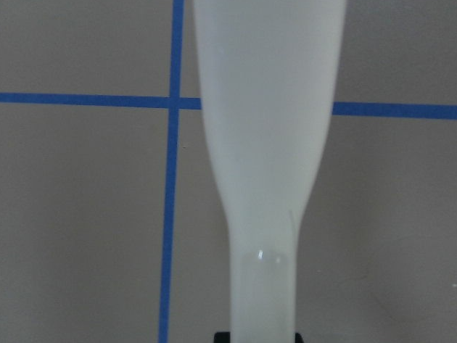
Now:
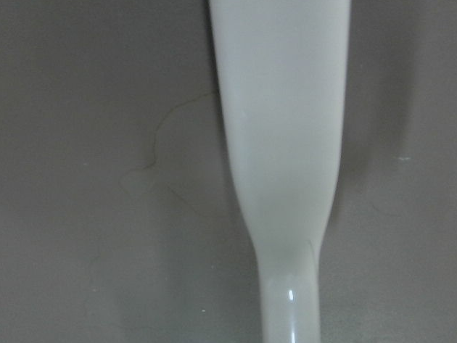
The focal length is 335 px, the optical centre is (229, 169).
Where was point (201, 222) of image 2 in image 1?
[392, 322]
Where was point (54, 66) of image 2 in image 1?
[317, 210]
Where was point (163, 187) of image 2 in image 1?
[369, 292]
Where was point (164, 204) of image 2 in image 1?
[367, 304]
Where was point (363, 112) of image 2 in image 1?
out of view
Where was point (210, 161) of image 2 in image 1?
[406, 278]
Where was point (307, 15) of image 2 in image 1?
out of view
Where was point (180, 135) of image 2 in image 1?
[388, 258]
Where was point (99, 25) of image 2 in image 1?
[350, 192]
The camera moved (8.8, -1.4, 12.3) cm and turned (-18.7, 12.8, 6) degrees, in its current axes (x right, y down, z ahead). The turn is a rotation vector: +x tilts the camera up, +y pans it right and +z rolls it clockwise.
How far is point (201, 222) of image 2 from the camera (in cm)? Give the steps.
In image 1: (392, 322)
Lens distortion: small
With the camera's turn undone = (392, 322) rotated by (18.7, -12.8, -6) degrees = (306, 185)
Disparity in x = 306 - 201 = 105 px
Pixels from centre = 306 - 229 = 77 px
Depth = (focal length * move right - pixels from centre * move ahead) / disparity = (335 * 8.8 - 77 * 12.3) / 105 = (2948 - 947.1) / 105 = 2000.9 / 105 = 19.1 cm
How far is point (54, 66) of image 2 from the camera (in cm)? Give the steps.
In image 1: (317, 210)
Lens distortion: small
With the camera's turn undone = (317, 210) rotated by (18.7, -12.8, -6) degrees = (238, 94)
Disparity in x = 238 - 54 = 184 px
Pixels from centre = 238 - 229 = 9 px
Depth = (focal length * move right - pixels from centre * move ahead) / disparity = (335 * 8.8 - 9 * 12.3) / 184 = (2948 - 110.7) / 184 = 2837.3 / 184 = 15.4 cm
